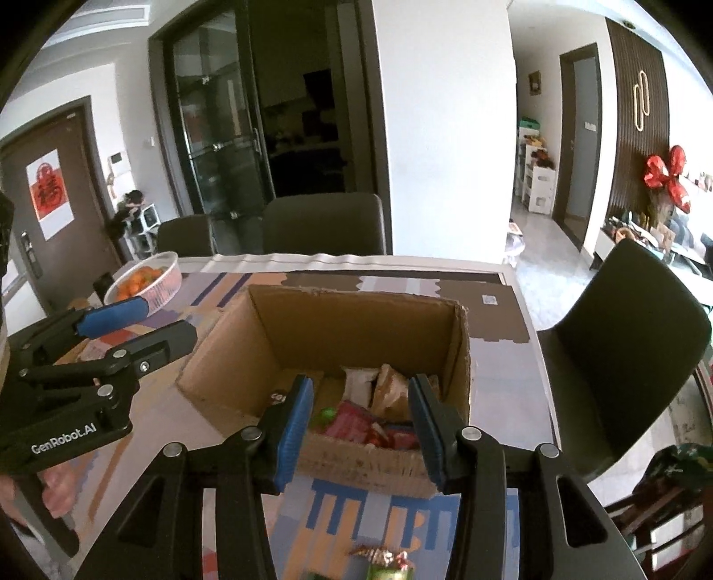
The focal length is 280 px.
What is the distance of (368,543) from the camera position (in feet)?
0.649

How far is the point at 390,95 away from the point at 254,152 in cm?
87.0

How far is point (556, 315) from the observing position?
4.710 ft

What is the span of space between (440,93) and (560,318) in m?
1.449

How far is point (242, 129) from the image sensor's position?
4.243ft

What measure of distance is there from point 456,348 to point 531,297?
5.688 feet

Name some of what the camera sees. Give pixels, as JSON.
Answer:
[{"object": "red-and-green foil snack", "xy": [386, 562]}]

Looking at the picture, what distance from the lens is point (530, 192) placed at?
8.902 ft

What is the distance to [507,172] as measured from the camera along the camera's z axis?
3.371ft

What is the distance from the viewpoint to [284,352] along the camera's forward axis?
354 millimetres

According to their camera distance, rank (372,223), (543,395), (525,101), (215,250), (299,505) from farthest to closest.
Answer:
(525,101) → (215,250) → (372,223) → (543,395) → (299,505)

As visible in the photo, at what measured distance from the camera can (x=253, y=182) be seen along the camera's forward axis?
1523 millimetres

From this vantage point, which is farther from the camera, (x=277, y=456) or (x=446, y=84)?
(x=446, y=84)

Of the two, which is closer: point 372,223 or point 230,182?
point 372,223

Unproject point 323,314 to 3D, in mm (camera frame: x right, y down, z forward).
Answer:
(-39, 8, 288)

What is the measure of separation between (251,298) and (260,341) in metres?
0.058

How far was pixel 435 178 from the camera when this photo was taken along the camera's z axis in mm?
1149

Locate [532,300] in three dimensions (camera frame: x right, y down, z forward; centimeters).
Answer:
(114.4, -4.4, 156.9)
